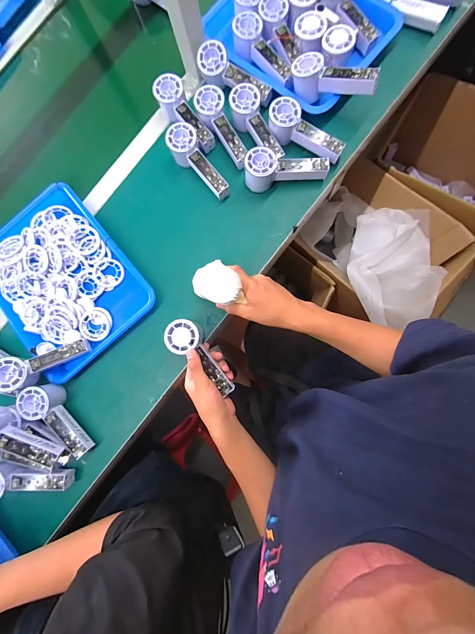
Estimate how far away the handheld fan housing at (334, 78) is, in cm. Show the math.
Edges: (290, 67), (376, 89)
Physical span ≈ 16.0 cm
Span in the image = √((376 - 290)² + (89 - 67)²) = 89 px
Focal length ≈ 280 px
Distance from the camera = focal length × physical span / span in the image = 280 × 16.0 / 89 = 50.3 cm
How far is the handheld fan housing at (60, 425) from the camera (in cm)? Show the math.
Edges: (22, 389), (95, 445)
Physical span ≈ 16.4 cm
Span in the image = √((95 - 22)² + (445 - 389)²) = 92 px
Distance from the camera = focal length × physical span / span in the image = 280 × 16.4 / 92 = 49.9 cm
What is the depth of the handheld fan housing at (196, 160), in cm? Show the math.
Edges: (172, 124), (220, 201)
Physical span ≈ 17.5 cm
Span in the image = √((220 - 172)² + (201 - 124)²) = 91 px
Distance from the camera = focal length × physical span / span in the image = 280 × 17.5 / 91 = 53.8 cm
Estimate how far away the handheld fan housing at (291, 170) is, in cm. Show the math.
Edges: (244, 170), (329, 170)
Physical span ≈ 15.7 cm
Span in the image = 329 - 244 = 85 px
Distance from the camera = focal length × physical span / span in the image = 280 × 15.7 / 85 = 51.7 cm
